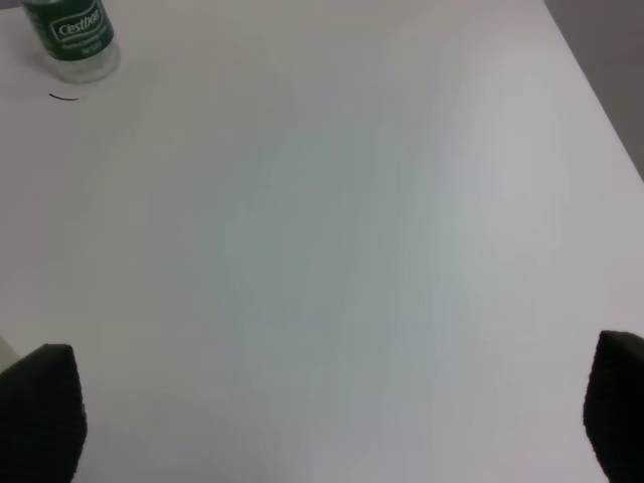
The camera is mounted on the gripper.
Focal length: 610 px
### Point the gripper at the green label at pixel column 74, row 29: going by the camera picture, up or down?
up

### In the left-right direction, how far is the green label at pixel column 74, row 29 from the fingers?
17.3 cm left

